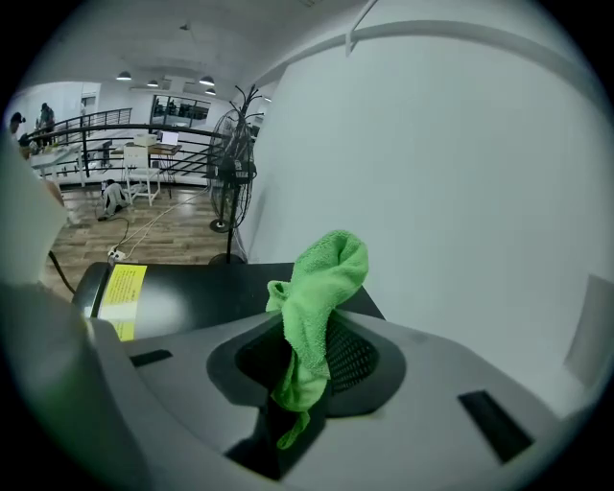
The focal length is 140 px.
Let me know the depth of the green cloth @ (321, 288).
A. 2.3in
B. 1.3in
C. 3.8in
C
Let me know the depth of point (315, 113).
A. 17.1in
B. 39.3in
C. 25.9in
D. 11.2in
C
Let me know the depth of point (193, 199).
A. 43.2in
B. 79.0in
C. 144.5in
B
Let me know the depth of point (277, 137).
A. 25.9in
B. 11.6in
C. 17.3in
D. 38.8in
D
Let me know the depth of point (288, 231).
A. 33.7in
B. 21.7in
A
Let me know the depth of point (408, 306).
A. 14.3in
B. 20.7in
A
